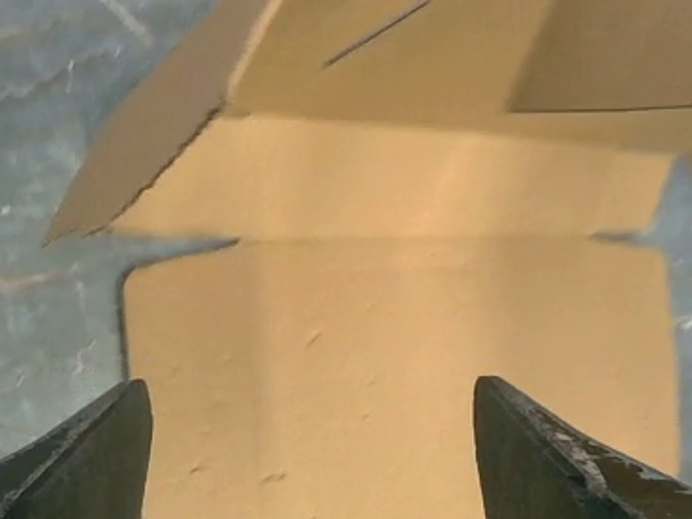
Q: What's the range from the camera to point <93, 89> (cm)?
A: The camera is 31.5 cm from point <93, 89>.
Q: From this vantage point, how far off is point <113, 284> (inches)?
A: 12.2 in.
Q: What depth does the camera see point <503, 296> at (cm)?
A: Point <503, 296> sits about 43.4 cm away.
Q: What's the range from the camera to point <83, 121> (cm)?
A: That's 31.1 cm.
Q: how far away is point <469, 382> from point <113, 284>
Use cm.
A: Roughly 20.4 cm.
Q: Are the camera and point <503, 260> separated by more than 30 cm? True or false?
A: True.
